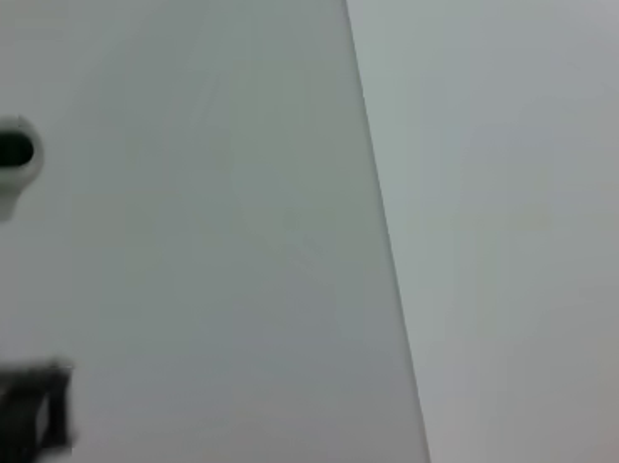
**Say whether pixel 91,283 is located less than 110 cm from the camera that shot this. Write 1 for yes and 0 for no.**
1

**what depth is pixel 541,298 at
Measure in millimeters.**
746 mm.

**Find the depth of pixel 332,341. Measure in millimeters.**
856 mm.

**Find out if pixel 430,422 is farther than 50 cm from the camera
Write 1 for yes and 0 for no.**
1

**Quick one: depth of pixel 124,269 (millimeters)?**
804 mm.

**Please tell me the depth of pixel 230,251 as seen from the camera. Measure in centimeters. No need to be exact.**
84 cm.

